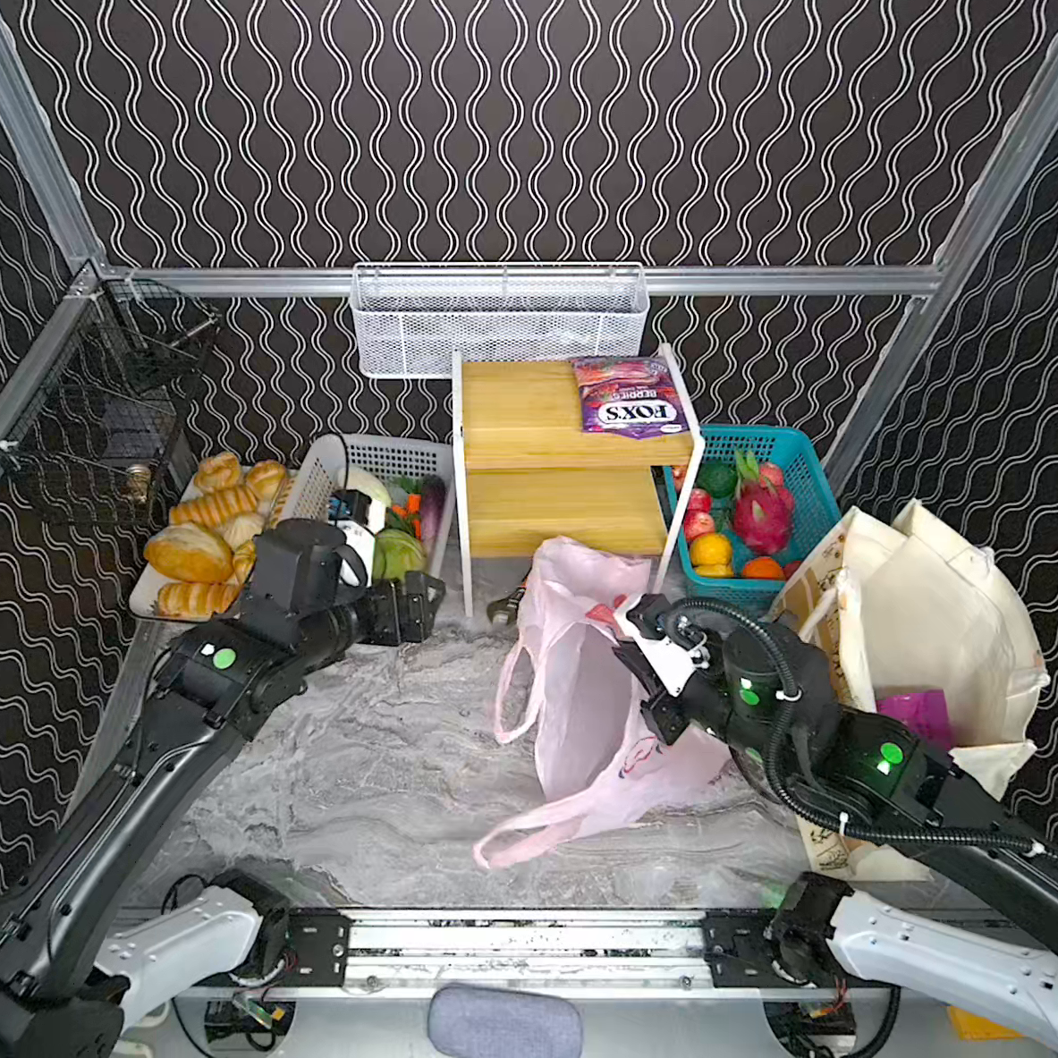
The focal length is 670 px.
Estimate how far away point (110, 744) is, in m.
0.961
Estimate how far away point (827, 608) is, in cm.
76.2
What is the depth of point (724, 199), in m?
0.892
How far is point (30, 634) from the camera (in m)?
0.816
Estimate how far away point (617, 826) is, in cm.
70.6
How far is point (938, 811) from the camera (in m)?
0.460
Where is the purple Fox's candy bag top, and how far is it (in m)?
(628, 397), 0.820 m
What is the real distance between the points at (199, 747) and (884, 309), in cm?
109.3
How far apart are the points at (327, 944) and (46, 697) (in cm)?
47.3
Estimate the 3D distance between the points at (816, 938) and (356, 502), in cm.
60.3
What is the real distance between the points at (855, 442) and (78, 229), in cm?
124.0
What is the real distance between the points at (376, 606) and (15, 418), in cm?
48.4
